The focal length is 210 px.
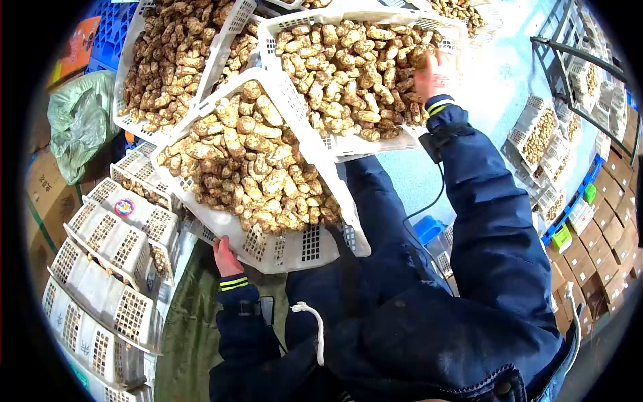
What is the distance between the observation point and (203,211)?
433 mm

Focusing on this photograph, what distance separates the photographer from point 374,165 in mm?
820

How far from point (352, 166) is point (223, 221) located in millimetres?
565

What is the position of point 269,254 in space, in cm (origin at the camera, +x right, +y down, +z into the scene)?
(-21.2, 16.6, 60.6)

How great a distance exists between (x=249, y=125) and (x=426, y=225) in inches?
55.81

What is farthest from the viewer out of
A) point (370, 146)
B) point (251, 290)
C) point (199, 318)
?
point (199, 318)

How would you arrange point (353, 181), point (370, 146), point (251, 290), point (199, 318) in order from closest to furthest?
point (251, 290)
point (370, 146)
point (353, 181)
point (199, 318)

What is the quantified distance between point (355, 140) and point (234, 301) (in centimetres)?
47.6

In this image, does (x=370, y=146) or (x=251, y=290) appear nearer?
(x=251, y=290)

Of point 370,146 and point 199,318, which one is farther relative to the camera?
point 199,318

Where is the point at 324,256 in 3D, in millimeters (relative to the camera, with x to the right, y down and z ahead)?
(-33, 151, 543)

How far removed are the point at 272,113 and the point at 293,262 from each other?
429mm

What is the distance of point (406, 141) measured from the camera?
1.622ft

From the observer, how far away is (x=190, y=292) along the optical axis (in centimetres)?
93.1

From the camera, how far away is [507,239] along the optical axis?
0.651 feet

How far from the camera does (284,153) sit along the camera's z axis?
1.085ft

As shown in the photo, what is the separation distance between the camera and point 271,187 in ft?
1.219

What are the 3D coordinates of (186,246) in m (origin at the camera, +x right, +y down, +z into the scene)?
(-1.056, 0.317, 1.140)

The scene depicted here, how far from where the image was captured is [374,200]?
66.7cm

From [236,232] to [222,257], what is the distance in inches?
4.31

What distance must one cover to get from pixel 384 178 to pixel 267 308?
1.930ft

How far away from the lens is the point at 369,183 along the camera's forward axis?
0.735 m
